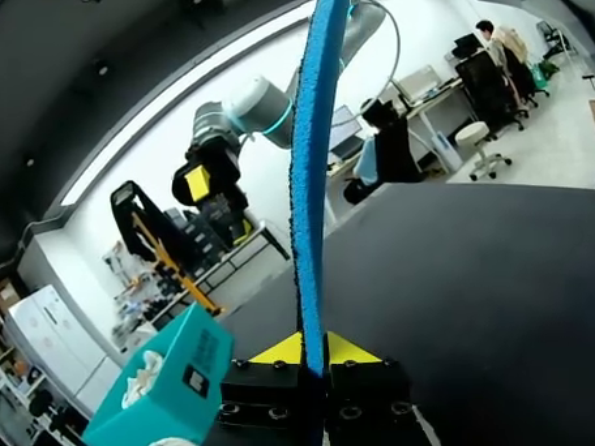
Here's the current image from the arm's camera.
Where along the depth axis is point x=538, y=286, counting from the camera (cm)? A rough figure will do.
I'd say 20 cm.
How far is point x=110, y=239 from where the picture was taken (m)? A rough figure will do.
It's roughly 2.92 m from the lens.
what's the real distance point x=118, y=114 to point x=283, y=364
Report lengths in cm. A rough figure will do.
About 335 cm, straight-line.
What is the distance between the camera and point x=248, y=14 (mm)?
Around 2514 mm.
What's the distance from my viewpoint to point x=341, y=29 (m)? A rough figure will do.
About 0.06 m.
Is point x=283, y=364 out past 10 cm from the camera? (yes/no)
no
